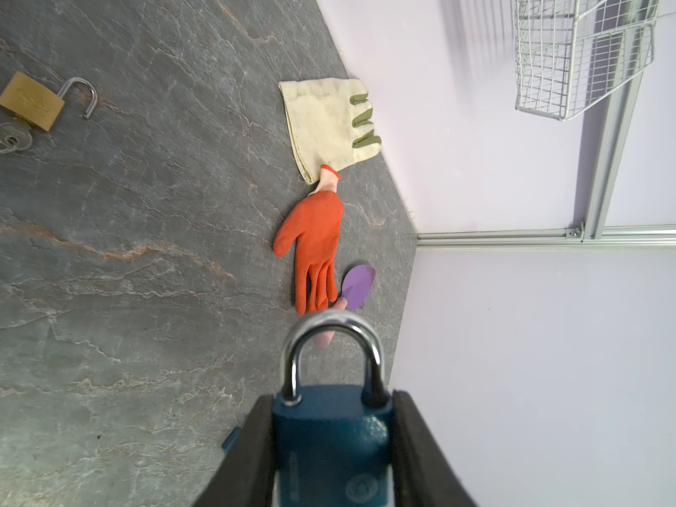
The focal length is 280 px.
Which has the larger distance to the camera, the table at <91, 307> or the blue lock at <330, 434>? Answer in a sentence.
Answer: I'd go with the table.
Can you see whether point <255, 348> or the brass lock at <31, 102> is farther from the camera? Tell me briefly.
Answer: Looks like point <255, 348>.
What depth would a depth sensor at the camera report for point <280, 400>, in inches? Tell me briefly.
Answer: Close to 3.4 inches.
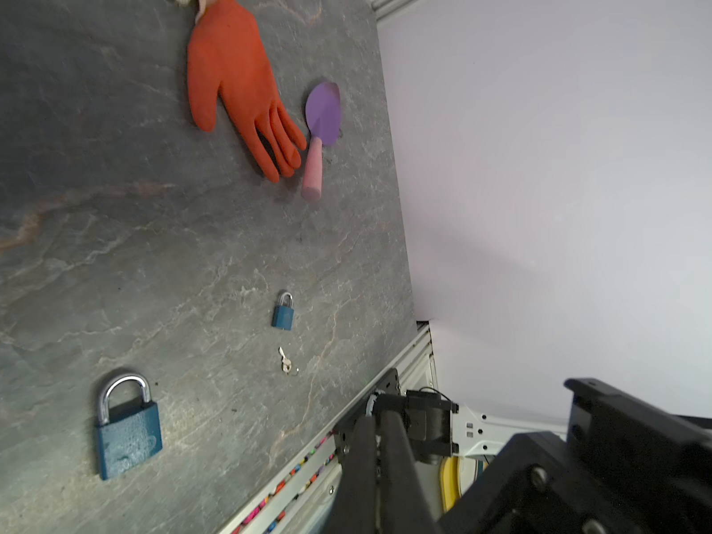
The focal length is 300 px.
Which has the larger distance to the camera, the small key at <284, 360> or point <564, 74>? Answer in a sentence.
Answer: I'd go with point <564, 74>.
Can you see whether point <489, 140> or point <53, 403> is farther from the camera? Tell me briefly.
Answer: Looks like point <489, 140>.
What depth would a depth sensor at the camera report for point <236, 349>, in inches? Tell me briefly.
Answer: Close to 12.6 inches.
